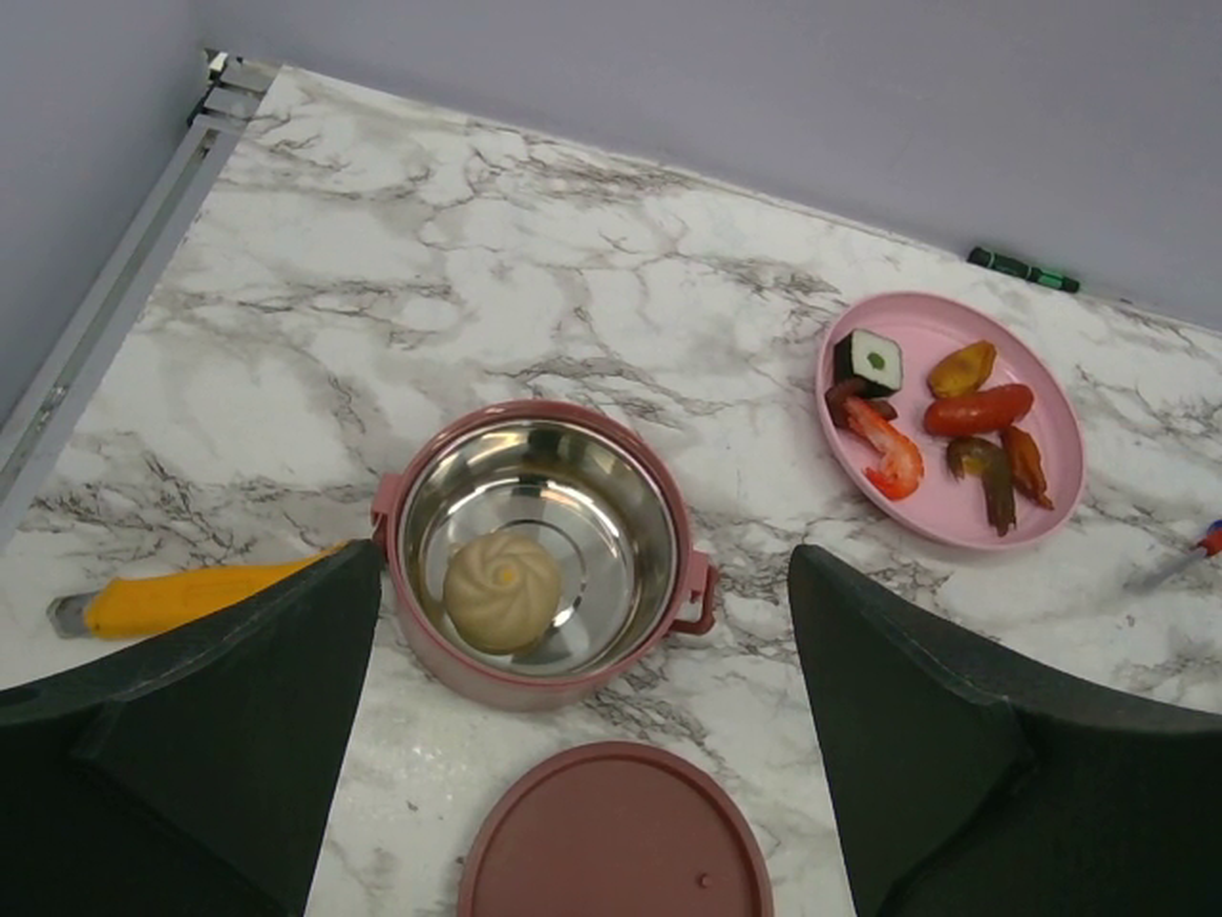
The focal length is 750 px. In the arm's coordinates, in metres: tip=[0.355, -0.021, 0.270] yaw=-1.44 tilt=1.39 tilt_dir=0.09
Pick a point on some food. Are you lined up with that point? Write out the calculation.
Food: at (503, 581)
Going straight down, the gripper lands at: (486, 755)
Offset right in the picture ≈ -0.001 m
Offset up in the picture ≈ 0.073 m
Picture right, in the arm's axes = (cos(yaw), sin(yaw)) = (cos(-1.44), sin(-1.44)) = (0.130, -0.991)
Picture up, in the arm's axes = (-sin(yaw), cos(yaw)) = (0.991, 0.130)
Move = offset right × picture right + offset up × picture up = -0.001 × (0.130, -0.991) + 0.073 × (0.991, 0.130) = (0.072, 0.010) m
Target = tip + move = (0.355, -0.021) + (0.072, 0.010) = (0.427, -0.011) m
Length of the move = √(0.072² + 0.010²) = 0.073 m
Lined up (within 0.02 m)? 0.073 ≥ 0.02, so no
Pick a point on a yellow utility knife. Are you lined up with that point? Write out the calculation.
Yellow utility knife: at (149, 606)
Going straight down, the gripper lands at: (486, 755)
Offset right in the picture ≈ -0.162 m
Offset up in the picture ≈ 0.057 m
Picture right, in the arm's axes = (cos(yaw), sin(yaw)) = (cos(-1.44), sin(-1.44)) = (0.130, -0.991)
Picture up, in the arm's axes = (-sin(yaw), cos(yaw)) = (0.991, 0.130)
Move = offset right × picture right + offset up × picture up = -0.162 × (0.130, -0.991) + 0.057 × (0.991, 0.130) = (0.035, 0.168) m
Target = tip + move = (0.355, -0.021) + (0.035, 0.168) = (0.390, 0.147) m
Length of the move = √(0.035² + 0.168²) = 0.172 m
Lined up (within 0.02 m)? 0.172 ≥ 0.02, so no
